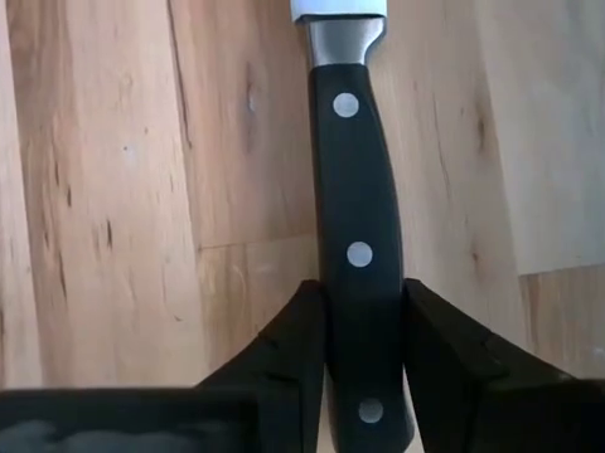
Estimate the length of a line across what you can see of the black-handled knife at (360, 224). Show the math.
Real size ≈ 1.8 cm
Opposite edges: (317, 228), (398, 222)
Size in pixels = √((398 − 317)² + (228 − 222)²) = 81 px
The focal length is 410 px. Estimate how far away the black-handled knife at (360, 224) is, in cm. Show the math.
Distance from the camera = focal length × real size / size in pixels = 410 × 1.8 / 81 = 9.1 cm
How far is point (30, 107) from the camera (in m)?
0.090
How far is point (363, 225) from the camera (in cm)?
8.8
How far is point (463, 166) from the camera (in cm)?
9.8
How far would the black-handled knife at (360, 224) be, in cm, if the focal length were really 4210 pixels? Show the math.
Distance from the camera = focal length × real size / size in pixels = 4210 × 1.8 / 81 = 93.6 cm
